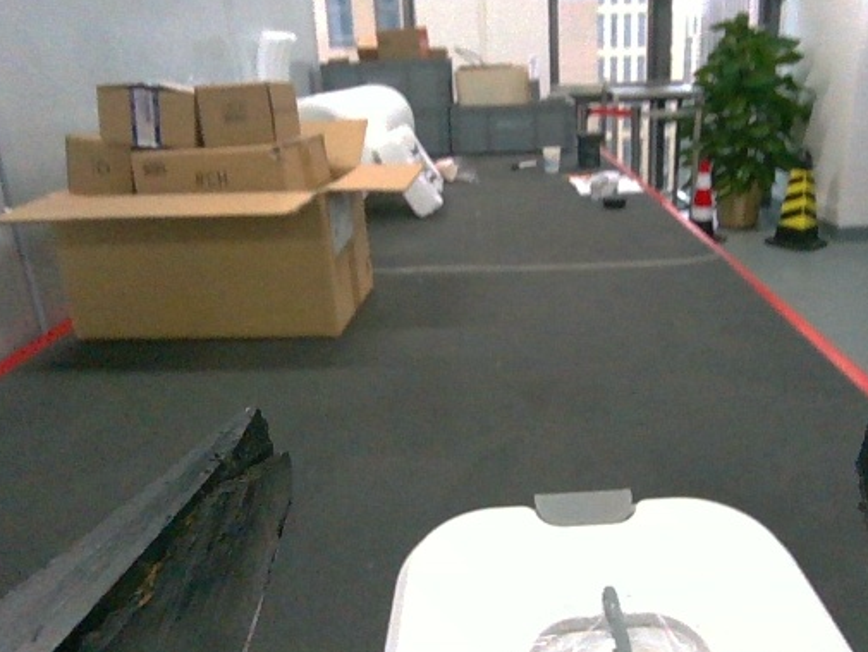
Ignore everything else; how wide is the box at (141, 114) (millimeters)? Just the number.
100
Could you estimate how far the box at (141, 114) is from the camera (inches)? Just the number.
43.5
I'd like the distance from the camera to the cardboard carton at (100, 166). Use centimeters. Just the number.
112.1
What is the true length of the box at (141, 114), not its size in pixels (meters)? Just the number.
0.148
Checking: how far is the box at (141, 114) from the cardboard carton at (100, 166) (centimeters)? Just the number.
11.1
